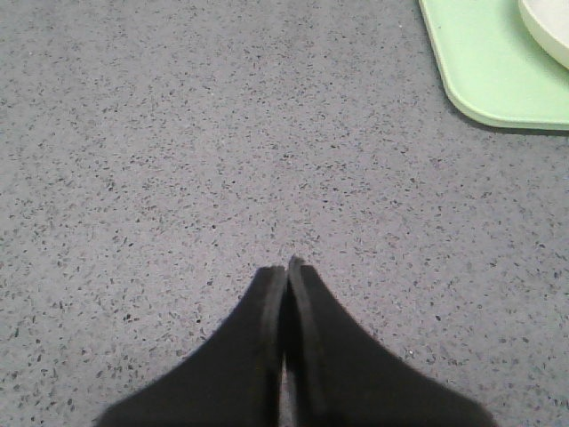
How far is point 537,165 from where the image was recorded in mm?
281

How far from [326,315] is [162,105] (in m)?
0.238

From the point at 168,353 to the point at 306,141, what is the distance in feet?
0.489

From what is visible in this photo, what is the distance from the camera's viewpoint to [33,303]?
0.210 m

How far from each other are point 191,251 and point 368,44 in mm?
220

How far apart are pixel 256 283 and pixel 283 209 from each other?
14.2 centimetres

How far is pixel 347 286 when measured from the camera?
0.223 metres

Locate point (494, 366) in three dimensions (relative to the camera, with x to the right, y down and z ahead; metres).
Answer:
(0.098, 0.080, 0.205)

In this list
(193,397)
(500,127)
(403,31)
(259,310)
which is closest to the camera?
(193,397)

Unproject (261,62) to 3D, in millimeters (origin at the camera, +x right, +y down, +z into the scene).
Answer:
(-17, -97, 325)

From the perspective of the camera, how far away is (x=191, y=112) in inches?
11.42

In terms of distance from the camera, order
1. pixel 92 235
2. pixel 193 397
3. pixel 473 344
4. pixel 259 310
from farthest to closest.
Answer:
1. pixel 92 235
2. pixel 473 344
3. pixel 259 310
4. pixel 193 397

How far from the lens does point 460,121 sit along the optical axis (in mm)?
300

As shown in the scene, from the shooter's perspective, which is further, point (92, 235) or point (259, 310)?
point (92, 235)

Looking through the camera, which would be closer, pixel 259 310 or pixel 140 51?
pixel 259 310

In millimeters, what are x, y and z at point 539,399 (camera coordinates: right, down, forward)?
(114, 93, 197)

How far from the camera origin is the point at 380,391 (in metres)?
0.063

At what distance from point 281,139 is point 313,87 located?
0.183 ft

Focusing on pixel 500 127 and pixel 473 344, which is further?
pixel 500 127

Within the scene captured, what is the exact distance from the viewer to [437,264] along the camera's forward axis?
0.234 metres

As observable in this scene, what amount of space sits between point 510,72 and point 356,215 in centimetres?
18.4

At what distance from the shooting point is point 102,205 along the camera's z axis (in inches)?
9.61

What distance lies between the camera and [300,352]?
0.085 metres
